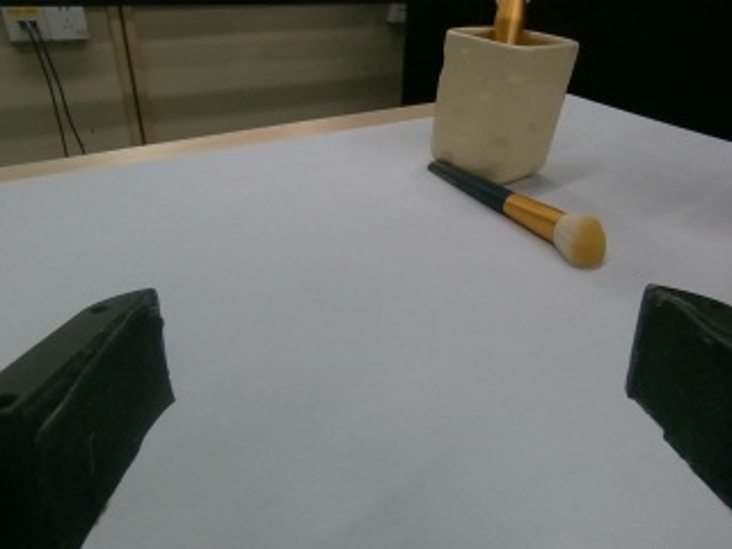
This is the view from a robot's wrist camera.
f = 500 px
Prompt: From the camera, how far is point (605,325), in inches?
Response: 10.7

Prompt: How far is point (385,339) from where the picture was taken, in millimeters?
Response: 248

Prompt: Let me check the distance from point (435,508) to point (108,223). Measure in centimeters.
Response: 26.9

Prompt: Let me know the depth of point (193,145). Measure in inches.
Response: 18.2

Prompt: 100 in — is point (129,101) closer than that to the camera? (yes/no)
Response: yes

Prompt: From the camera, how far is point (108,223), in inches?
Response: 12.6

